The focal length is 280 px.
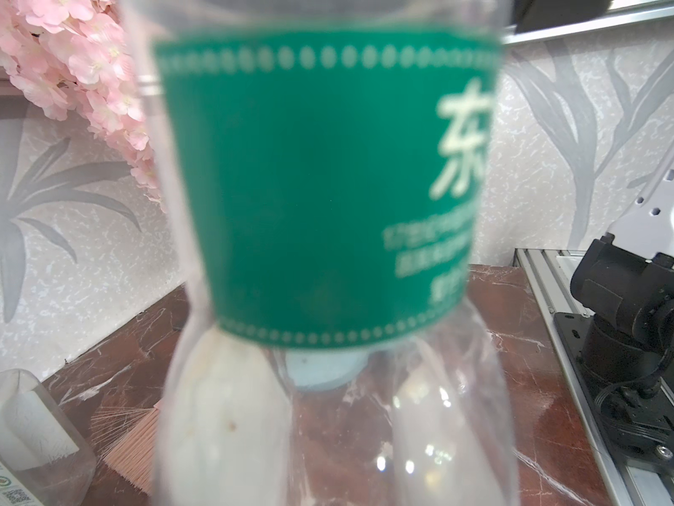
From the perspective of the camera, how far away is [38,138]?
455 millimetres

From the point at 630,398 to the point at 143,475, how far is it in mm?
509

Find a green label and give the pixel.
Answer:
(321,197)

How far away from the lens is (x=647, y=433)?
0.264 m

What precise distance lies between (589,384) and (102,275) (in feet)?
2.549

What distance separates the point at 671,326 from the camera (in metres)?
0.240

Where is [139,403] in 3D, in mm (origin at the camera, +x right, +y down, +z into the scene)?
(-266, 189, 382)

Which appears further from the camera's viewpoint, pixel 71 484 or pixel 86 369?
pixel 86 369

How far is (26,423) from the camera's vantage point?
247 millimetres

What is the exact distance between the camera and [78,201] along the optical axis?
50.8 centimetres

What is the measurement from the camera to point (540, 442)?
28.2 centimetres

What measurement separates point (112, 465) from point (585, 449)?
0.485 m

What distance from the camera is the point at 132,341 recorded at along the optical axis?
1.630 ft

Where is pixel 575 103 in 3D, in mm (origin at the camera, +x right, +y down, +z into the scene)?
(410, -240, 481)

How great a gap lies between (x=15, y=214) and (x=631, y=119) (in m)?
0.996

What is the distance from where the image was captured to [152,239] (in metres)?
0.638

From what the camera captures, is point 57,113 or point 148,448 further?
point 57,113
